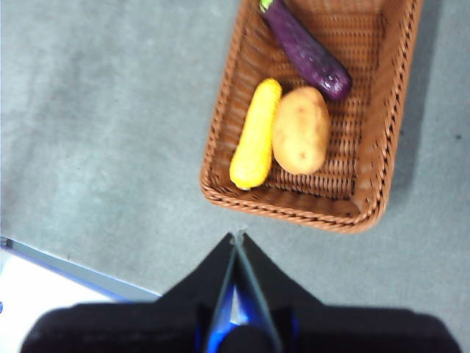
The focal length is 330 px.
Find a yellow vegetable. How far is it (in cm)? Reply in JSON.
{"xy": [250, 165], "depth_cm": 35.8}
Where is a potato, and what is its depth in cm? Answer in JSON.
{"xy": [301, 129], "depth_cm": 33.2}
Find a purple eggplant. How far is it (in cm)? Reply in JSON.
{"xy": [319, 68], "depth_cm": 35.5}
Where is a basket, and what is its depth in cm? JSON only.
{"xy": [369, 34], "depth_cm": 38.5}
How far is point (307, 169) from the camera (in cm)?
34.5
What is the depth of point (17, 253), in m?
0.538
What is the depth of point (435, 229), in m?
0.333
